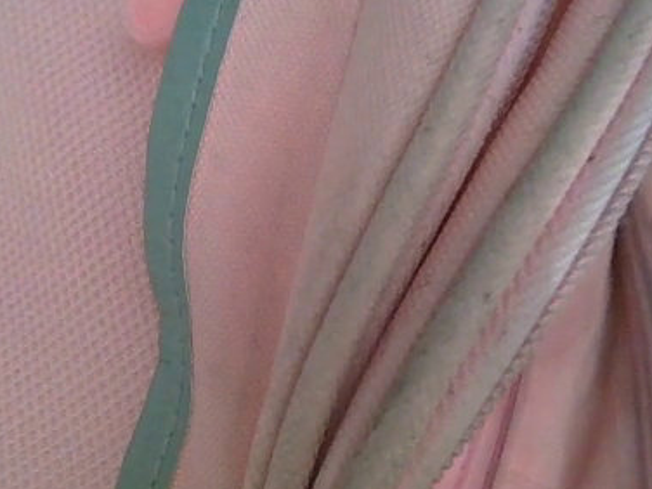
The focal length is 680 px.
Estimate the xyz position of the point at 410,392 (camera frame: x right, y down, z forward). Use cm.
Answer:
(0.9, 1.5, 7.0)

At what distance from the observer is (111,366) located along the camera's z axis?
15.7cm

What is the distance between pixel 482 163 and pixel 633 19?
0.021 m

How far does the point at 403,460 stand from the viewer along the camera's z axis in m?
0.069

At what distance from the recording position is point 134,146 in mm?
170

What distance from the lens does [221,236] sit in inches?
5.77

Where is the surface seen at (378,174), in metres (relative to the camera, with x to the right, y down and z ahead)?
(0.006, -0.008, 0.078)

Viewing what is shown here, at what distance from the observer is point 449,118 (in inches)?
3.02

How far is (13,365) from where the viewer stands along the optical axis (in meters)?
0.154

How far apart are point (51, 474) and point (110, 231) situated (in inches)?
2.32

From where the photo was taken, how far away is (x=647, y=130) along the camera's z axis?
7.4 centimetres

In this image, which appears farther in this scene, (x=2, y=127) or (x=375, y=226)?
(x=2, y=127)

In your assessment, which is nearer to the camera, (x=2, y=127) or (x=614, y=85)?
(x=614, y=85)

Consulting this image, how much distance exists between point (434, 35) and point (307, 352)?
3.9cm

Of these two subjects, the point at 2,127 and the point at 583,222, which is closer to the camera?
the point at 583,222

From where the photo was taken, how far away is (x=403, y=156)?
78 millimetres

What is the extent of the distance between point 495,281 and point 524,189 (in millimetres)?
10

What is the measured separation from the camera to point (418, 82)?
0.079 metres

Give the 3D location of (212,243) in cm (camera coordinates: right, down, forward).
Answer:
(-2.5, 0.0, 14.6)

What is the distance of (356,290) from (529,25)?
3.5 centimetres
